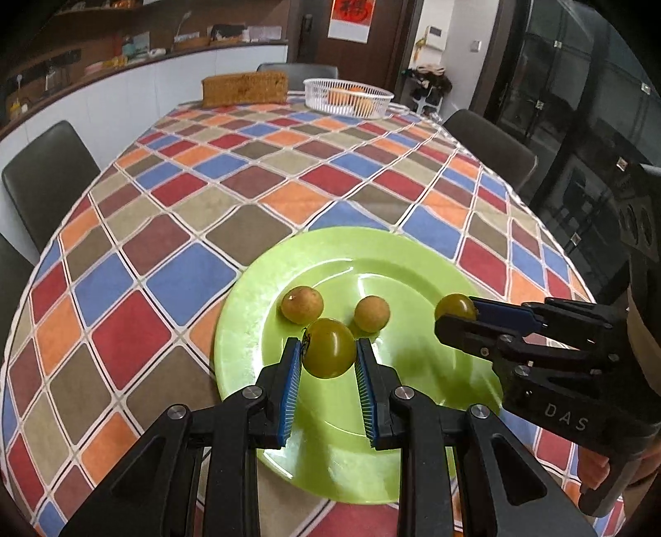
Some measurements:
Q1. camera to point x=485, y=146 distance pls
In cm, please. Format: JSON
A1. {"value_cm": 53}

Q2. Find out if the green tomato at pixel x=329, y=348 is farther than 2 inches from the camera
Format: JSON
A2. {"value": true}

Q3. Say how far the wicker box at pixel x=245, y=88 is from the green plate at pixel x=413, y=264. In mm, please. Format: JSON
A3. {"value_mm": 694}

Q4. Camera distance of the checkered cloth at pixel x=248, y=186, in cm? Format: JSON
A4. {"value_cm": 30}

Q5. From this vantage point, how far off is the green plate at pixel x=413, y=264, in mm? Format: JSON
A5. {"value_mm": 223}

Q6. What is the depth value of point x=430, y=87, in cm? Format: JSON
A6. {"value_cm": 137}

